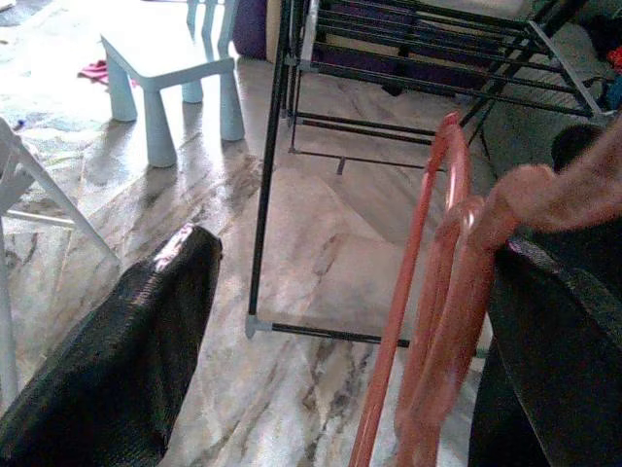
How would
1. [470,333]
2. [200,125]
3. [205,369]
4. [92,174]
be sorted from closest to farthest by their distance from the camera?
[470,333] → [205,369] → [92,174] → [200,125]

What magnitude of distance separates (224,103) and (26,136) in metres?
0.570

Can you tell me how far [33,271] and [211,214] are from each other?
1.338ft

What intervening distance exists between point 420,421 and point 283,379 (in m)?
0.736

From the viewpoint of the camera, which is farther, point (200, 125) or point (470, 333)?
point (200, 125)

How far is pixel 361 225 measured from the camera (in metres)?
1.078

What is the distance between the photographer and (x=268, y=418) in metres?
0.740

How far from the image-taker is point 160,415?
0.072m

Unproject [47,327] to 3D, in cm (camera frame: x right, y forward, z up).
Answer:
(-52.8, 79.5, -19.3)

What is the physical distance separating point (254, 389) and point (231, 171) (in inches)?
24.63

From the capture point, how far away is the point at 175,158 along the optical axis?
115.9 centimetres

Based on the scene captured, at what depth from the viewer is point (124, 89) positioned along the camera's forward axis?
121.3 centimetres

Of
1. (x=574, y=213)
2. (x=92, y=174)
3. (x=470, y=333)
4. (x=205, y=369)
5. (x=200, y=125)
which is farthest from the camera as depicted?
(x=200, y=125)

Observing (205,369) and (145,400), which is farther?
(205,369)

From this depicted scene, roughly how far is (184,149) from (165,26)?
0.339 m

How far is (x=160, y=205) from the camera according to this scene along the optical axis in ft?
3.395

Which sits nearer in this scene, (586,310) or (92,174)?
(586,310)

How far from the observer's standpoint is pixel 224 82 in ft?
3.780

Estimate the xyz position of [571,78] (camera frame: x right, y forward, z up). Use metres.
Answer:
(0.478, 0.722, 0.279)

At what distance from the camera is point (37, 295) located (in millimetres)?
833

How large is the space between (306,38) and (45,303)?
738 mm

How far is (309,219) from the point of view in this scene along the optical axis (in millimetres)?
1071

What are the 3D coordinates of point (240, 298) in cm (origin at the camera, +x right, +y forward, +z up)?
(-15.7, 89.0, -15.1)
